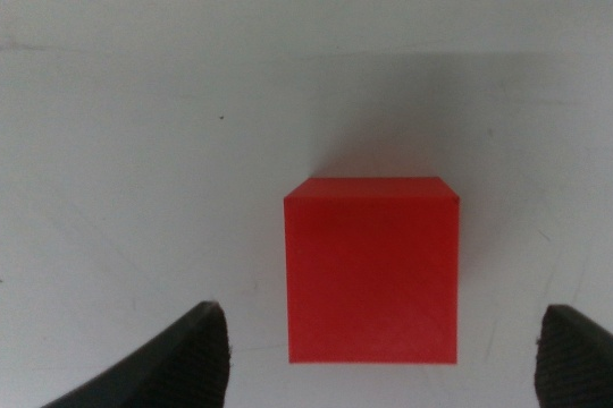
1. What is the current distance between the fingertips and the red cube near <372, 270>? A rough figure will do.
3 centimetres
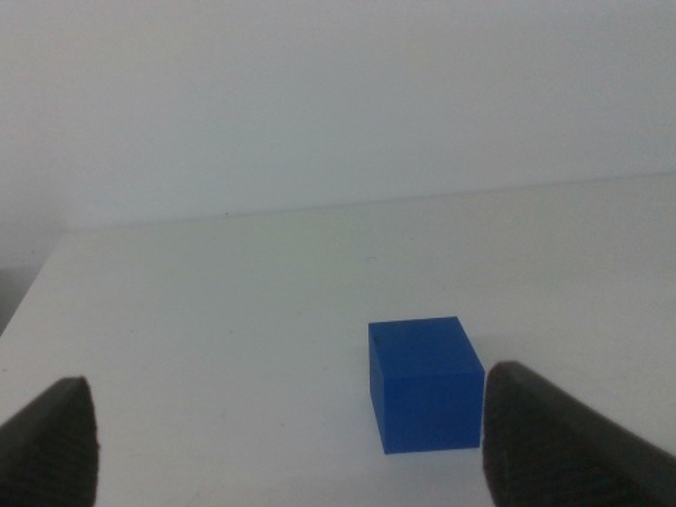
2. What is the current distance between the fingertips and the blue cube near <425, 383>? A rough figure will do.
22 centimetres
